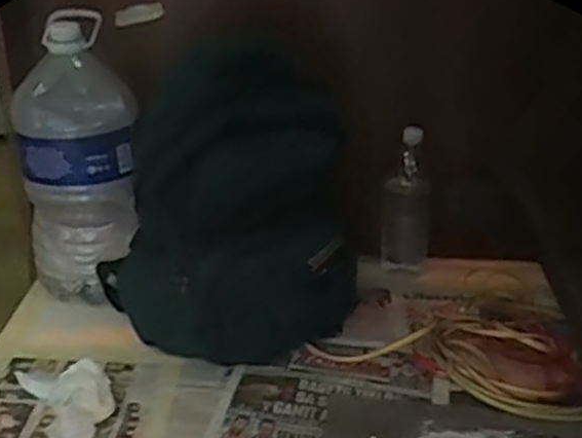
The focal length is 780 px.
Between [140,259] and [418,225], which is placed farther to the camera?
[418,225]

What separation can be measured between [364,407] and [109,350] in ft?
1.244

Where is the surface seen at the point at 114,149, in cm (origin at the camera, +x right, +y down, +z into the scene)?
(-25.7, -10.1, 114.3)

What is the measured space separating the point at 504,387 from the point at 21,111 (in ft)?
2.584

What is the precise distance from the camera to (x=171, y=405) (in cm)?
100.8

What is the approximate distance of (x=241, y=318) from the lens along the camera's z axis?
1099mm

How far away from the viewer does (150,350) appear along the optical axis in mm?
1117

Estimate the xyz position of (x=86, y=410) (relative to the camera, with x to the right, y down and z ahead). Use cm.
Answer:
(-25.4, 23.8, 96.9)

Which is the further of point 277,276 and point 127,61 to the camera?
point 127,61

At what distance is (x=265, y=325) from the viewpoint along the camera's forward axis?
3.641ft

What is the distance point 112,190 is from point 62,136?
119 millimetres

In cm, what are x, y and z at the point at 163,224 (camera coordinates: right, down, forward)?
(-17.4, 0.8, 106.7)

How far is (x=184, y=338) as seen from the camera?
1.087m

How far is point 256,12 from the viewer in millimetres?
1360

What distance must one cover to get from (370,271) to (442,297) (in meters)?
0.129

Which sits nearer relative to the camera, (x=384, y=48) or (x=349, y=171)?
(x=384, y=48)

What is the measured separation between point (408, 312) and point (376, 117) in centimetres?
32.2

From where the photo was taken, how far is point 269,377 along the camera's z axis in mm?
1068

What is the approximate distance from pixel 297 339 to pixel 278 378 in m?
0.079

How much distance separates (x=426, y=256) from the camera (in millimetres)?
1368

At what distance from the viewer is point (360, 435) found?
0.956 m

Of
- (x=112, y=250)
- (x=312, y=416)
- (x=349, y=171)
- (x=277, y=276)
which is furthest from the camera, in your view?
(x=349, y=171)

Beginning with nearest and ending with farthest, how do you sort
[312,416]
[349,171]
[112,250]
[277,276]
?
[312,416]
[277,276]
[112,250]
[349,171]
